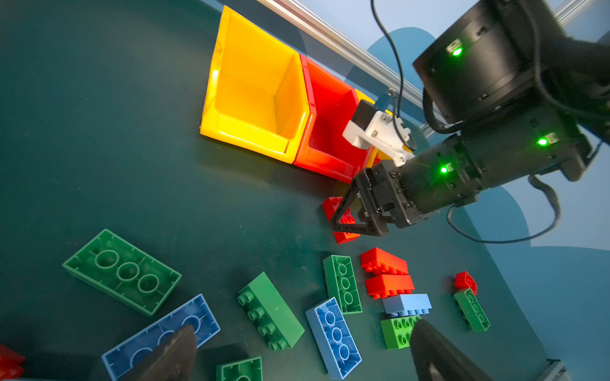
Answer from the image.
<question>need to line up on the blue brick at 342,357, how much each way
No need to be exact. Answer in a sentence.</question>
<answer>That's 4 cm right and 13 cm down.</answer>
<question>I wonder which is closer to the gripper fingertips, the green brick at 109,262 or the green lego at 340,277. Tell me briefly.</question>
<answer>The green brick.</answer>
<question>5 cm forward along the gripper axis — would that still leave it short of the blue brick at 342,357? Return a boolean.</question>
<answer>True</answer>
